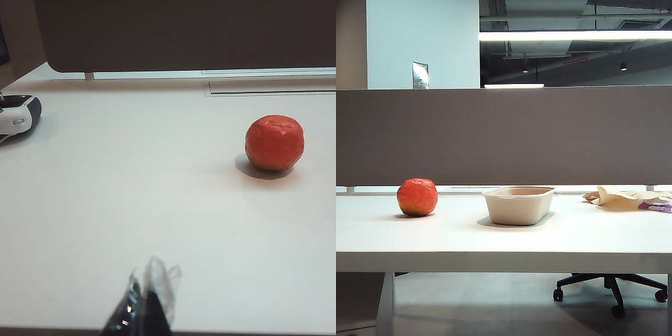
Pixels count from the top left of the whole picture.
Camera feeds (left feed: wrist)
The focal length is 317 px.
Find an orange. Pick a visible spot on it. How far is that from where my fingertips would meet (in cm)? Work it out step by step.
Where the fingertips would meet: pixel (141, 296), depth ≈ 9.5 cm
Orange: pixel (274, 143), depth ≈ 38.8 cm
Ahead = object depth − fingertip depth = 38.8 − 9.5 = 29.3 cm
Right of the fingertips ≈ 13.4 cm
Down from the fingertips ≈ -6.9 cm
Distance = √(ahead² + right² + down²) = √(29.3² + 13.4² + (-6.9)²) = 32.9 cm
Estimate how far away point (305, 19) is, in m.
0.728
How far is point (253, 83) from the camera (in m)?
0.772
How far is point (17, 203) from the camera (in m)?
0.386
